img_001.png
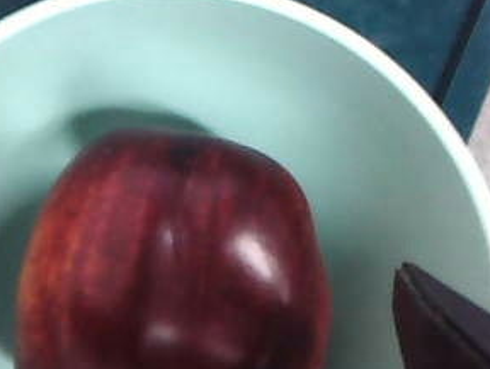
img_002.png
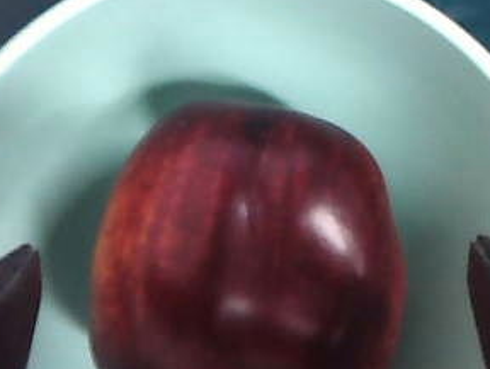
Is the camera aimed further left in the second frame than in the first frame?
Yes

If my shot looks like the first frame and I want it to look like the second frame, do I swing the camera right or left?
Left

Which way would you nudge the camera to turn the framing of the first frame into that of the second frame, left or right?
Left

